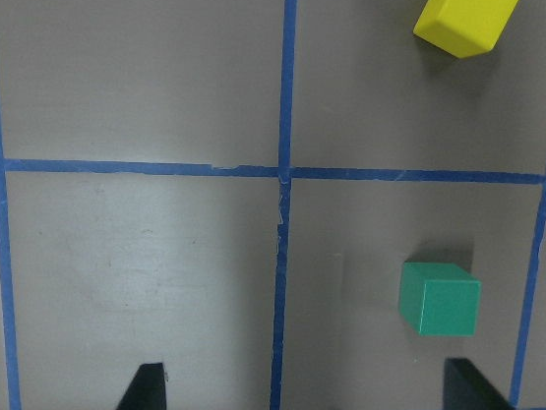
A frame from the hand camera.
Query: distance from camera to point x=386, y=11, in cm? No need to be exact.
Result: 38 centimetres.
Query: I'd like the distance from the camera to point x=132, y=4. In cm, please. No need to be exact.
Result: 36 centimetres.
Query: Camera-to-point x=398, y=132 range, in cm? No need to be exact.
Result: 40 centimetres.
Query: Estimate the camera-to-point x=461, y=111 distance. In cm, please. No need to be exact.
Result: 40 centimetres.
